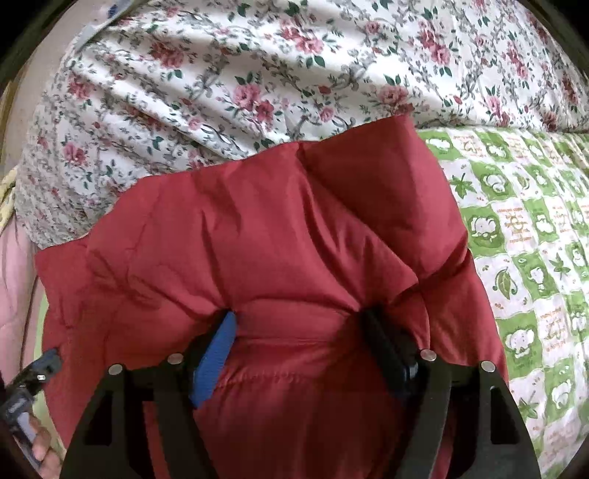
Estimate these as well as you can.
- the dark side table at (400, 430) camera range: Dark side table not visible.
